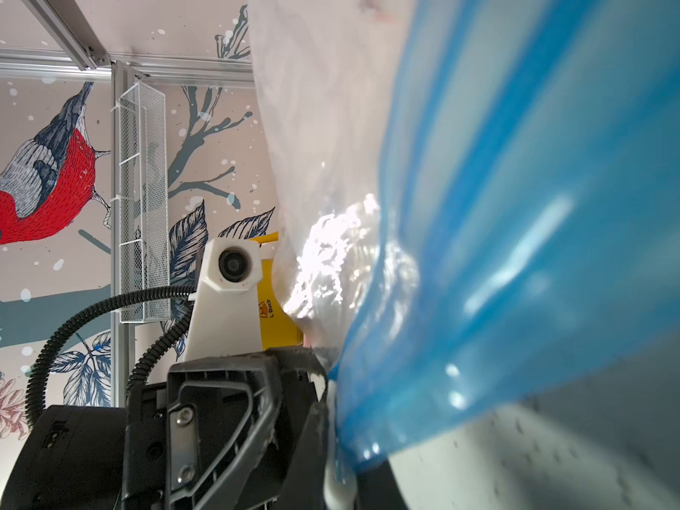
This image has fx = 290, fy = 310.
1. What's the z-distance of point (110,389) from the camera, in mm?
595
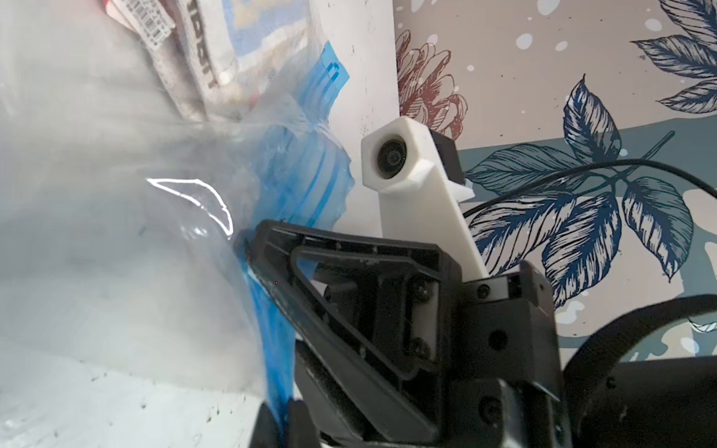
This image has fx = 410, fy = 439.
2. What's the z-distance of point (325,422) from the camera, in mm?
161
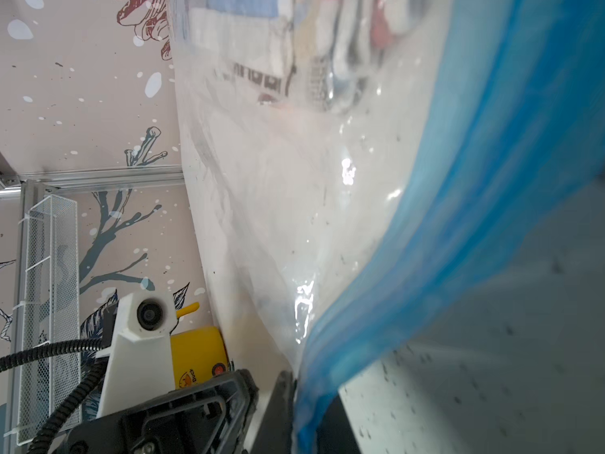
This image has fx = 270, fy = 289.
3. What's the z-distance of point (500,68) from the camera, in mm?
48
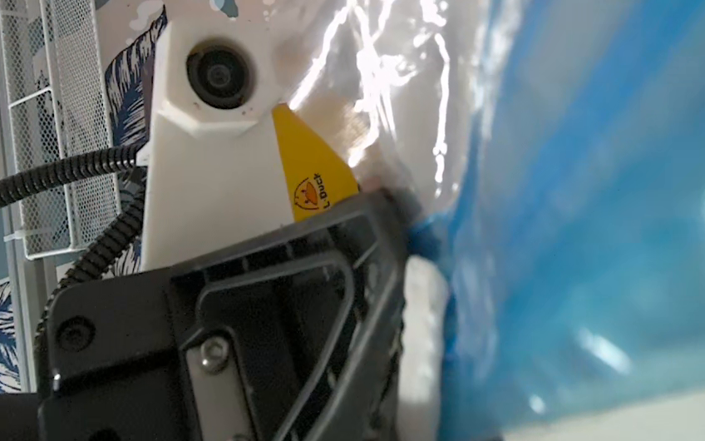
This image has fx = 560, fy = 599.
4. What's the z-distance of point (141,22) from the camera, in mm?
677
